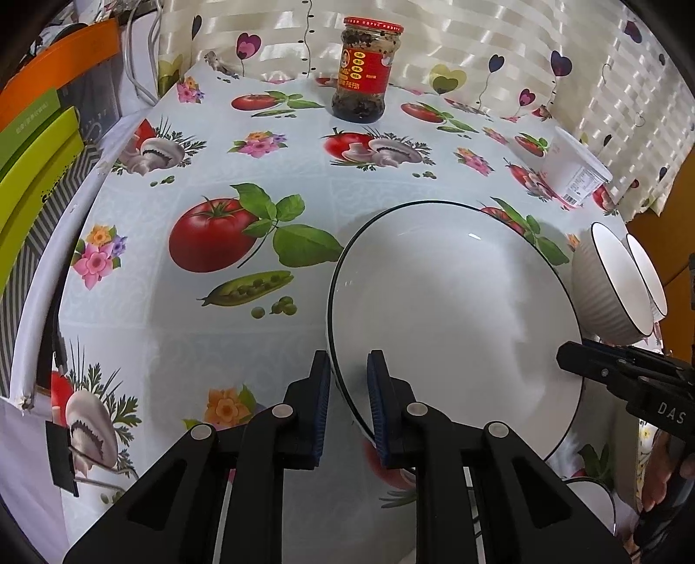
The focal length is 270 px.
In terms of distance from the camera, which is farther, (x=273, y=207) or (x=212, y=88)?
(x=212, y=88)

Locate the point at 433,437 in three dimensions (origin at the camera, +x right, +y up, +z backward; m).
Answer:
(0.024, -0.041, -0.063)

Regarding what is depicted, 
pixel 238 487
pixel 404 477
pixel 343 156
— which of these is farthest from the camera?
pixel 343 156

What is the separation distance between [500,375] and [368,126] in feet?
0.94

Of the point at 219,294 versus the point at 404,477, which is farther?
the point at 219,294

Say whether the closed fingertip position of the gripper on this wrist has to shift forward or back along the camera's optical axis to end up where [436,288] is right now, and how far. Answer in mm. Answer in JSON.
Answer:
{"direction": "forward", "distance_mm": 31}

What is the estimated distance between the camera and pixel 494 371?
14.0 centimetres

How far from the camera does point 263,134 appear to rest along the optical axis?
0.24 metres

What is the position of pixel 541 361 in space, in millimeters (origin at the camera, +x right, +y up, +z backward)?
(132, -47, -140)

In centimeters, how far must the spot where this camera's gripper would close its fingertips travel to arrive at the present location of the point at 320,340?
2.0

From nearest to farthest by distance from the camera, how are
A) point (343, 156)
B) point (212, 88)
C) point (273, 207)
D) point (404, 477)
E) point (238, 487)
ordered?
1. point (238, 487)
2. point (404, 477)
3. point (273, 207)
4. point (343, 156)
5. point (212, 88)

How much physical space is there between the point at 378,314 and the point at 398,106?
1.136 ft

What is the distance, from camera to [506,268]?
0.17m

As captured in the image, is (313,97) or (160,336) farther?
(313,97)

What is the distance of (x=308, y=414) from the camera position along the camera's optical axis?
7.8 centimetres

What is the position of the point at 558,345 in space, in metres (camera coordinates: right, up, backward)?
(0.146, -0.038, -0.137)

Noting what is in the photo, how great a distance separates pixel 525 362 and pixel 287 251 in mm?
173

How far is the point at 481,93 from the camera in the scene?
372mm

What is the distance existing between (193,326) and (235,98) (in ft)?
1.11

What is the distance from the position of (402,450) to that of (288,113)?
1.134 feet

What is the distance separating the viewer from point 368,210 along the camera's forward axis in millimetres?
195

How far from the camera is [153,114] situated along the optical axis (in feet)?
0.62

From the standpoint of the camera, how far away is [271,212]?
182mm

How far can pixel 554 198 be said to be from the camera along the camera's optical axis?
0.28m

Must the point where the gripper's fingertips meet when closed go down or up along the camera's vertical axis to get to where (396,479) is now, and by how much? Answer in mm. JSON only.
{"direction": "down", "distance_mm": 61}

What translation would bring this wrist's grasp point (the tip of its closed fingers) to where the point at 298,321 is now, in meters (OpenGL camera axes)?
(-0.026, 0.018, -0.015)

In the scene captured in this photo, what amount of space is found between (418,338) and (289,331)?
7.2 centimetres
